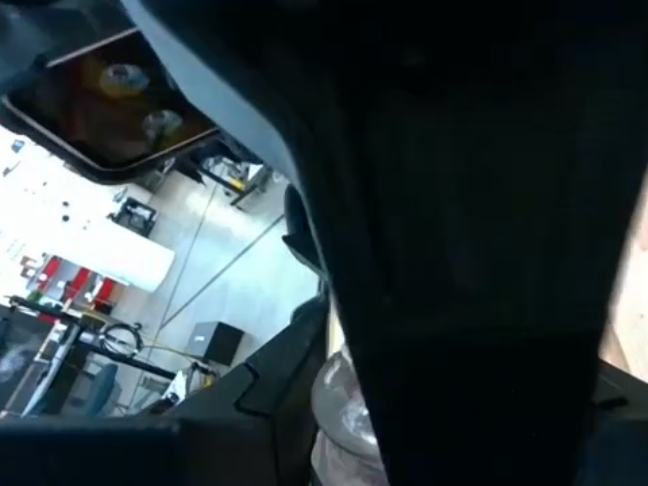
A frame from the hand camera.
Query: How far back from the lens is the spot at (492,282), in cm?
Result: roughly 4.5 centimetres
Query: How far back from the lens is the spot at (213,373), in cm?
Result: roughly 345.9 centimetres
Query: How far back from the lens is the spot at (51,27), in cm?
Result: roughly 8.5 centimetres
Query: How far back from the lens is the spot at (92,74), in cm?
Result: roughly 10.1 centimetres
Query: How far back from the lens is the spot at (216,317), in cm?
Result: roughly 406.2 centimetres
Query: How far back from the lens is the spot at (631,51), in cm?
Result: roughly 4.0 centimetres
